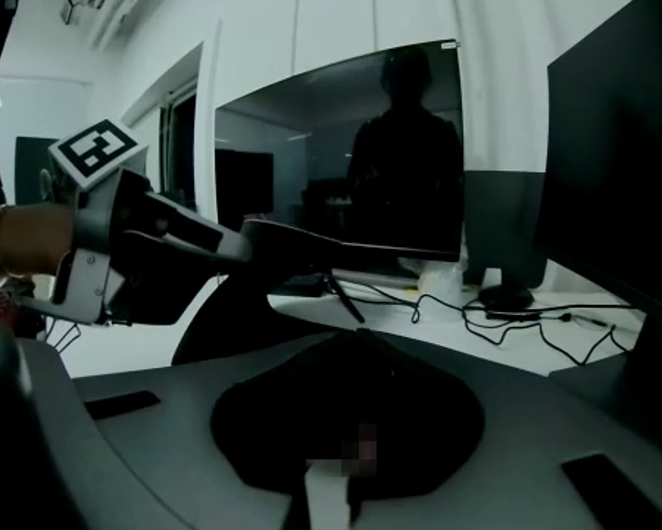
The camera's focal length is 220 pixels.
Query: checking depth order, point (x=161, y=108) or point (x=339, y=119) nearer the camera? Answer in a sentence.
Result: Weighing point (x=161, y=108) against point (x=339, y=119) for camera distance, the nearer is point (x=339, y=119).
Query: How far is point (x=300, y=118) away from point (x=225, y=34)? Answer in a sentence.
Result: Point (x=225, y=34) lies at a distance from point (x=300, y=118) of about 91.1 cm.
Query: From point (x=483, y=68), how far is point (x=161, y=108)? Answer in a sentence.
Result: A string stretched from point (x=483, y=68) to point (x=161, y=108) would measure 211.2 cm.
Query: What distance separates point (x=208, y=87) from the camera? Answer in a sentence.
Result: Point (x=208, y=87) sits 75.6 cm from the camera.
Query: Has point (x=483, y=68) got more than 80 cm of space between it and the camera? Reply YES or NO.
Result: NO.
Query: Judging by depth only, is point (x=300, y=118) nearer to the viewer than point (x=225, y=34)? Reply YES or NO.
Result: YES.
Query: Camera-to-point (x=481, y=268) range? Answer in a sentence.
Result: The camera is separated from point (x=481, y=268) by 40.2 cm.
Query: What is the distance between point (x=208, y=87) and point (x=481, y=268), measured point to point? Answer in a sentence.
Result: The real-world distance between point (x=208, y=87) and point (x=481, y=268) is approximately 124.5 cm.
